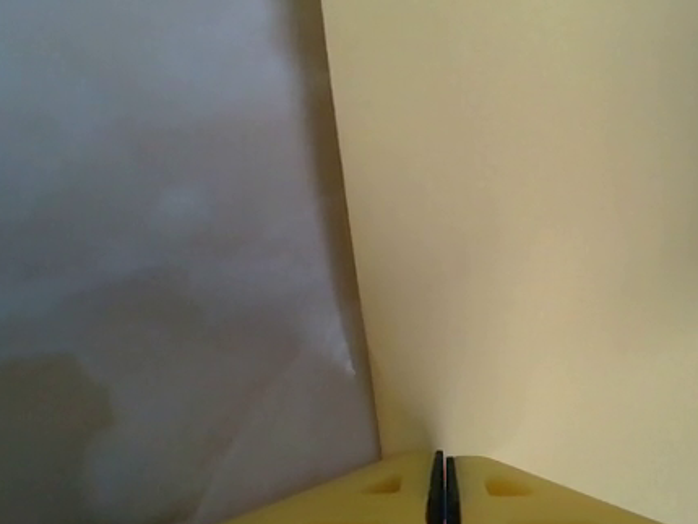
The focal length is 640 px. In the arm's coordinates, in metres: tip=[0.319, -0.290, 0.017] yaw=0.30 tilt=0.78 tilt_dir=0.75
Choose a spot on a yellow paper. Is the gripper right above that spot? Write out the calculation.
Yellow paper: at (523, 7)
Going straight down, the gripper lands at: (431, 477)
Gap right in the image: about 0.015 m
Gap up in the image: about 0.070 m
Image right, in the arm's axes = (cos(yaw), sin(yaw)) = (cos(0.30), sin(0.30)) = (0.955, 0.296)
Image up, in the arm's axes = (-sin(yaw), cos(yaw)) = (-0.296, 0.955)
Move = gap right * image right + gap up * image up = 0.015 * (0.955, 0.296) + 0.070 * (-0.296, 0.955) = (-0.006, 0.071) m
Goal = tip + move = (0.319, -0.290) + (-0.006, 0.071) = (0.313, -0.219) m
Distance to move = sqrt((-0.006)^2 + 0.071^2) = 0.071 m
Lined up (within 0.02 m)? 0.071 >= 0.02, so no
